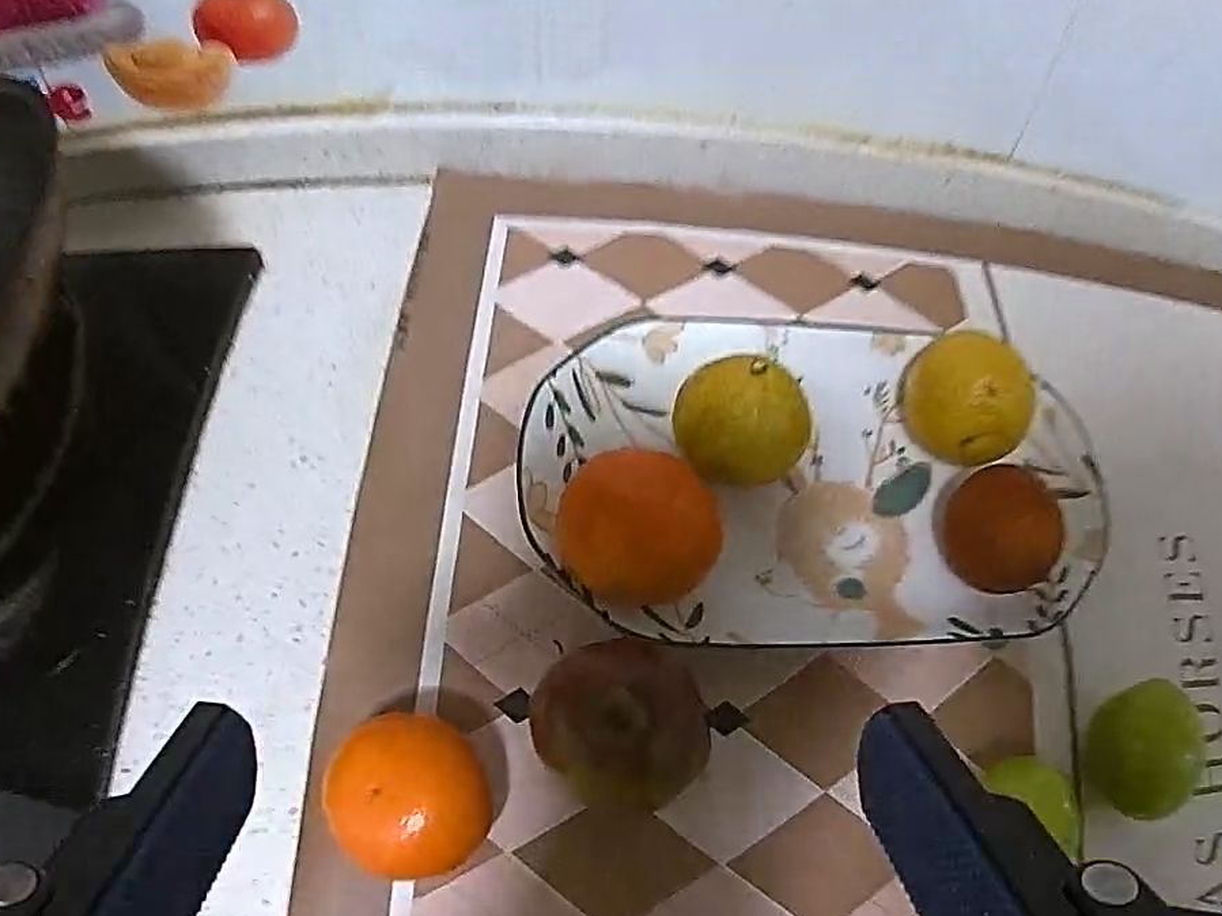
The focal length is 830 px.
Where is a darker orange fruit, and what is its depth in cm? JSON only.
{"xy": [407, 795], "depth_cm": 26.2}
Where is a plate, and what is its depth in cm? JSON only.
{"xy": [829, 556], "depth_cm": 34.1}
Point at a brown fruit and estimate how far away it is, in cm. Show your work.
Position in the image: (617, 715)
Edge pixels: (535, 747), (703, 708)
Apparent size = sqrt((703 - 535)**2 + (747 - 708)**2) = 172 px
Physical size ~ 5.9 cm
Distance from the camera = focal length * physical size / apparent size = 830 * 5.9 / 172 = 28.5 cm
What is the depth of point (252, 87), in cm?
42.1
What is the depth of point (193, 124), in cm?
44.2
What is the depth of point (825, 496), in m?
0.356
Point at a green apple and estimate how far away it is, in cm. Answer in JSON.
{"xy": [1146, 733], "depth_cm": 26.0}
